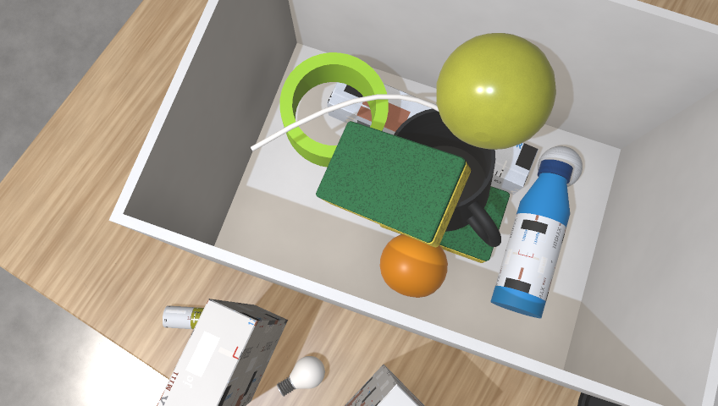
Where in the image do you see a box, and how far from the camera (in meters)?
[224, 356], 0.363 meters

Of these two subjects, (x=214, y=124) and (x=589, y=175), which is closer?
(x=214, y=124)

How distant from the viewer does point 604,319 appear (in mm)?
485

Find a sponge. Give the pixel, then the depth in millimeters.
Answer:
(394, 182), 416 millimeters

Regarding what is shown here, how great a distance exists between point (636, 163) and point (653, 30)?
0.574ft

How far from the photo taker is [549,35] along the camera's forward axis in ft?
1.43

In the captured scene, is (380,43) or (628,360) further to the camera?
(380,43)

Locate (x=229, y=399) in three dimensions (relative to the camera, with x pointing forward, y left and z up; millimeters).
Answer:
(396, 93, -142)

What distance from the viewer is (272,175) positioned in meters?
0.57

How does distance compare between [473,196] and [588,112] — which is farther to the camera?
[588,112]

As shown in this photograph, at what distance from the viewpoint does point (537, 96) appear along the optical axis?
35.8 centimetres

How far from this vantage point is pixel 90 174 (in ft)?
1.88

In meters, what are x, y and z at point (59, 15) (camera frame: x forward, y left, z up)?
(1.431, 0.782, 0.490)

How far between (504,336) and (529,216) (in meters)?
0.13

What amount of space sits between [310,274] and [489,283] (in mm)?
181

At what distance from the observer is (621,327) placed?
0.45 metres

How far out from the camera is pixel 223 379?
36.0 cm

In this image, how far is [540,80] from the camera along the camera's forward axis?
35.8 cm

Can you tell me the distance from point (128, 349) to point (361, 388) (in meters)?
0.23

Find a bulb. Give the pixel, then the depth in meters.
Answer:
[303,375], 0.506 meters
